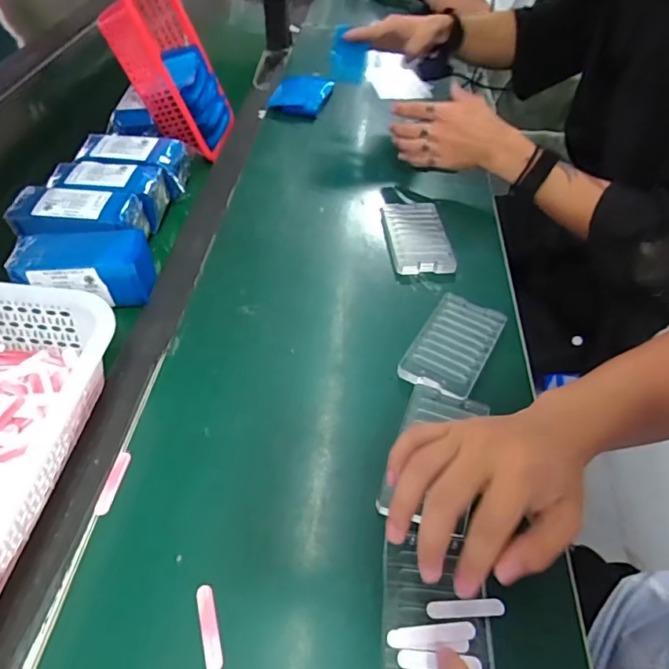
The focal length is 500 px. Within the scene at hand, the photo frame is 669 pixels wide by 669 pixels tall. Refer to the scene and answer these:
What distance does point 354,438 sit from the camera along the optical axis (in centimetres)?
42.5

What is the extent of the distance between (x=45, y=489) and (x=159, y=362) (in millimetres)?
146

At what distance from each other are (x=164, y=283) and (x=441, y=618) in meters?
0.40

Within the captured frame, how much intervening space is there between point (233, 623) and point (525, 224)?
0.70 meters

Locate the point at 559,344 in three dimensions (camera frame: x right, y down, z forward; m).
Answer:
(0.369, 0.016, 0.819)

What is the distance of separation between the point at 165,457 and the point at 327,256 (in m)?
0.30

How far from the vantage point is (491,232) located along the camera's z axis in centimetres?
63.1

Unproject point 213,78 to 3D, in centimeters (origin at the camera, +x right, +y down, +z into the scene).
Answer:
(-18.5, -39.0, 76.2)

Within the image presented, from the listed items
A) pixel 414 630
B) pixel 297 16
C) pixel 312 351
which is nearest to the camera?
pixel 414 630

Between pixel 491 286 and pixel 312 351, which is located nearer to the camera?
pixel 312 351

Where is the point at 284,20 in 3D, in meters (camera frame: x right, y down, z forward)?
(-0.100, -0.629, 0.999)

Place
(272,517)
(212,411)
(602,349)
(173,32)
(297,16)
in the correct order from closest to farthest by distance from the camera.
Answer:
(272,517) < (212,411) < (173,32) < (602,349) < (297,16)

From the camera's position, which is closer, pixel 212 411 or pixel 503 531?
pixel 503 531

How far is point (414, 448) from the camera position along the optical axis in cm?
32.5

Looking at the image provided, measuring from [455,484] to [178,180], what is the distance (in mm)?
514

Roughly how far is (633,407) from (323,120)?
2.162 ft

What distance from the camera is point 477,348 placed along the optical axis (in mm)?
487

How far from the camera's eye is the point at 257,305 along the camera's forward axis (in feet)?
1.73

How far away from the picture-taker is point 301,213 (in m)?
0.66

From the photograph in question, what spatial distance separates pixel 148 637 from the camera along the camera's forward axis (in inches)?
12.69

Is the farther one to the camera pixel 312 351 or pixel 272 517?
pixel 312 351

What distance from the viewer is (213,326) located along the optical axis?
1.658ft

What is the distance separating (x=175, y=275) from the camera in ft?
1.79
